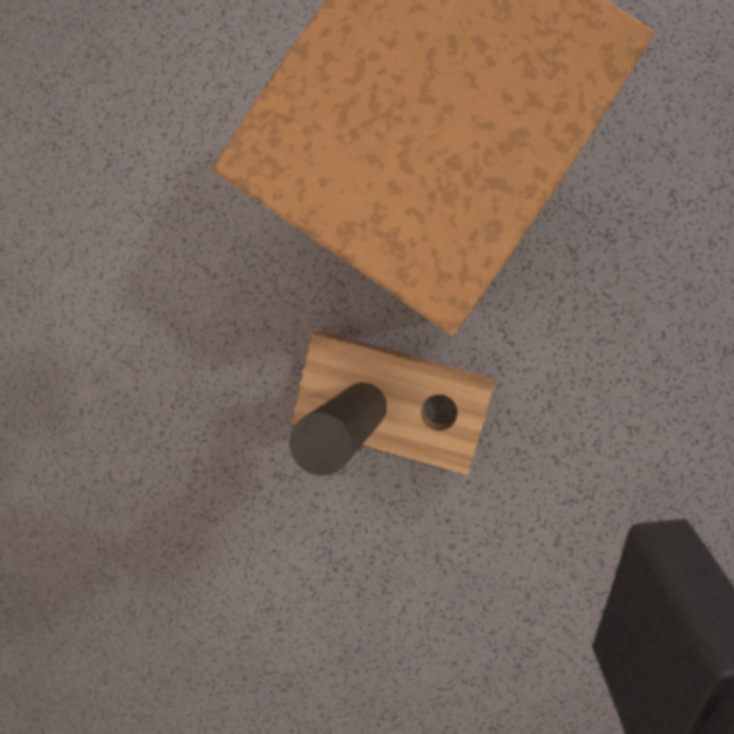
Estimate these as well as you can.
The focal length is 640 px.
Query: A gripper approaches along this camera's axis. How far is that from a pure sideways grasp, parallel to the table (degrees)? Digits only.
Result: 78
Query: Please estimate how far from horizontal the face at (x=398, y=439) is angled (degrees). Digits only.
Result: 0
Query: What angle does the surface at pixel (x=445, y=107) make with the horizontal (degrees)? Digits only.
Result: 0
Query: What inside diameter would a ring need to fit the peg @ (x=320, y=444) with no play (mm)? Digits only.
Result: 19
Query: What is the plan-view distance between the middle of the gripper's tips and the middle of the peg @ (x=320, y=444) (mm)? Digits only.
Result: 20
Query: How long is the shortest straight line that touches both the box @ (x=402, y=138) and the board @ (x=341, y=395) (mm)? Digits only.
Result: 22
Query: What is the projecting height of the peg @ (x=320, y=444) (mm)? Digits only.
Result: 68
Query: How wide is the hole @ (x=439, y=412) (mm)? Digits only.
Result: 15
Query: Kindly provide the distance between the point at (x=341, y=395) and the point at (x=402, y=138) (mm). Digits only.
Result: 124
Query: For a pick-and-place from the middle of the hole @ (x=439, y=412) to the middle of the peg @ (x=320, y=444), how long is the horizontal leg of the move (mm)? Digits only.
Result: 30
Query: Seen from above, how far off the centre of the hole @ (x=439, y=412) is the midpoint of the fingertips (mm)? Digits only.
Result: 11
